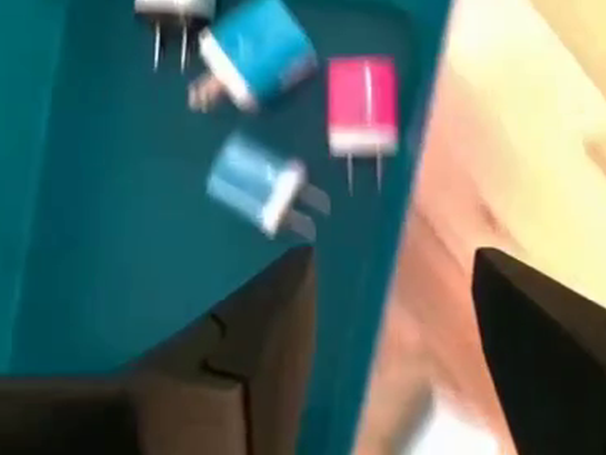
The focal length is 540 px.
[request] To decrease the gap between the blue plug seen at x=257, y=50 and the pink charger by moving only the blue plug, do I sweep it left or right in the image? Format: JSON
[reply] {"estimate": "right"}
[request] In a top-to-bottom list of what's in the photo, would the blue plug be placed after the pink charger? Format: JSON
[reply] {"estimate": "no"}
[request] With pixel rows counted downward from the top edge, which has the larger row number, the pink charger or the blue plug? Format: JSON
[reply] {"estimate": "the pink charger"}
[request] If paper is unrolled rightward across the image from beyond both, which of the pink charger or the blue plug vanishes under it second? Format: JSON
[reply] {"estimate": "the pink charger"}
